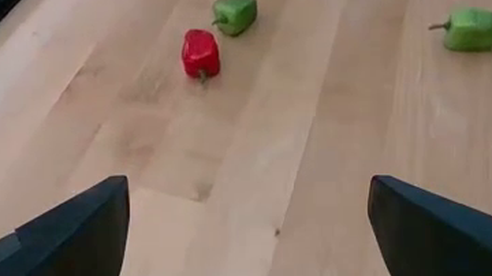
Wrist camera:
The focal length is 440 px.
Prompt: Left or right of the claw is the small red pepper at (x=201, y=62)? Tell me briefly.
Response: left

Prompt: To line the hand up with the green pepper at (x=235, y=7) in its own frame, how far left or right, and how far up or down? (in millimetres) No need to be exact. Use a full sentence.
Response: It's 9 millimetres right and 25 millimetres up in the gripper's frame.

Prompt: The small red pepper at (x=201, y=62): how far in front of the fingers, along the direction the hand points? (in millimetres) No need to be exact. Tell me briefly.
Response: About 221 millimetres along the axis.

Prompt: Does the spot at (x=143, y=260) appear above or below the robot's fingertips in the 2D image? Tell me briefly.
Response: In the 2D image, the spot at (x=143, y=260) is below the robot's fingertips.

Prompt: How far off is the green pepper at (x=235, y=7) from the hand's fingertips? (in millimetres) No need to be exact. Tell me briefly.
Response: That's about 262 millimetres.

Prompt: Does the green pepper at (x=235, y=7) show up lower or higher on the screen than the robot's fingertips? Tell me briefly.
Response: The green pepper at (x=235, y=7) is higher in the camera image.

